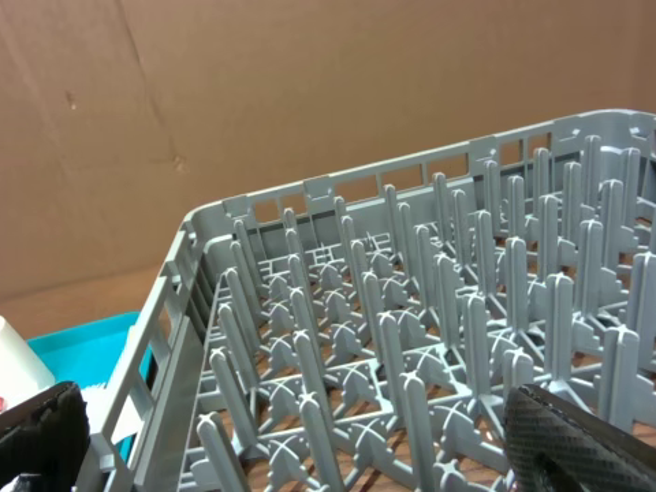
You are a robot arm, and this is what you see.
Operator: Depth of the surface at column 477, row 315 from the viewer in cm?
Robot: 28.0 centimeters
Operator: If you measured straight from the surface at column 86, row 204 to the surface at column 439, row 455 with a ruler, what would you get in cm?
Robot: 53.9 centimeters
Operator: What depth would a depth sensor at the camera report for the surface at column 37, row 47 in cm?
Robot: 49.6 centimeters
